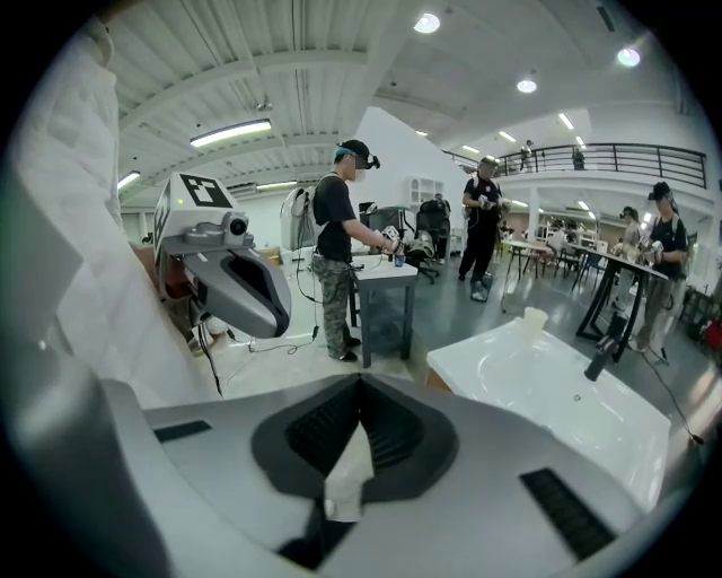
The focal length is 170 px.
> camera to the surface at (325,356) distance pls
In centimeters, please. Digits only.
143.8
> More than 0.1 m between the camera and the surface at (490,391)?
Yes.
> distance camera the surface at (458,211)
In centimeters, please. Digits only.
401.5
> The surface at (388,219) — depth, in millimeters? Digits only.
2389
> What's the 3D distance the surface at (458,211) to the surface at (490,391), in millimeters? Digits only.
4978
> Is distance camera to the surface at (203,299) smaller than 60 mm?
No.
